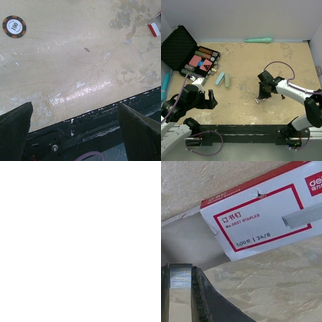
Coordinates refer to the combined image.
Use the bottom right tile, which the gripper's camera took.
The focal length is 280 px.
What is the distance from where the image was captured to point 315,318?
0.207 m

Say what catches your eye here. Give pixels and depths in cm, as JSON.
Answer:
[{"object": "red-and-white staple box", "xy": [272, 213], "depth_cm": 14.8}]

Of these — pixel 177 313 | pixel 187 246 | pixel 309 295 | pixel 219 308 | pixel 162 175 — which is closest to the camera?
pixel 219 308

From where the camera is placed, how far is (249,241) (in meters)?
0.158

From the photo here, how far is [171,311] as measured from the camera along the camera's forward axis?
213 millimetres

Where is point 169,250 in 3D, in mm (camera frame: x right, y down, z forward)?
(-46, 6, 176)

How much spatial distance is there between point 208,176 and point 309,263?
8.0 centimetres

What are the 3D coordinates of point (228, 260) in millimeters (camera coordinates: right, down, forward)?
(-9, 11, 176)

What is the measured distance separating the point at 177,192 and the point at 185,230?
0.023 metres

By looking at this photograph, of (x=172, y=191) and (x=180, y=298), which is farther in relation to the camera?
(x=180, y=298)

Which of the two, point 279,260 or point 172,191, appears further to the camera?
point 279,260

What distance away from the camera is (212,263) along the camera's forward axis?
18.0 centimetres

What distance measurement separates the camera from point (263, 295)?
0.646 feet

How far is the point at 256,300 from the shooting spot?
200 mm

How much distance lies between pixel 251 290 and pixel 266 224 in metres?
0.061

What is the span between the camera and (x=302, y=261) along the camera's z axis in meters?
0.179

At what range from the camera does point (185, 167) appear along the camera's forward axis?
14.7cm

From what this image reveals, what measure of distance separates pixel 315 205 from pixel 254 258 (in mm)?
52
